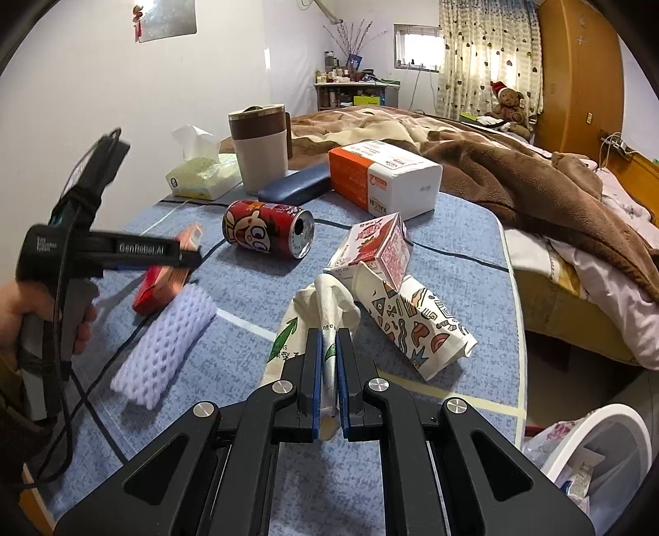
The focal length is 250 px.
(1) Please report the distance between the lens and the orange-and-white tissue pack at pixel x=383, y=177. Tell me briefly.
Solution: 25.0 cm or so.
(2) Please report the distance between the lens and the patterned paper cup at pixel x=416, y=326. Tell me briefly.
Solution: 13.0 cm or so.
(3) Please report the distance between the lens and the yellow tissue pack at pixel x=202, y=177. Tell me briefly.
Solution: 34.4 cm or so.
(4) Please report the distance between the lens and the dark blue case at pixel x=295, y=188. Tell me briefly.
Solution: 32.6 cm or so.
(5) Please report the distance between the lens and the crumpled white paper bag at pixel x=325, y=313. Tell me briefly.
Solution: 12.8 cm or so.
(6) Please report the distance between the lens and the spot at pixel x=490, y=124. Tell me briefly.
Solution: 146.6 cm or so.
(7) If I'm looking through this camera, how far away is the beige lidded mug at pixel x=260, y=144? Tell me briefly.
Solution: Close to 31.5 cm.
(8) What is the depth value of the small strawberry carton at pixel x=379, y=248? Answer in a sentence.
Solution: The depth is 17.4 cm.
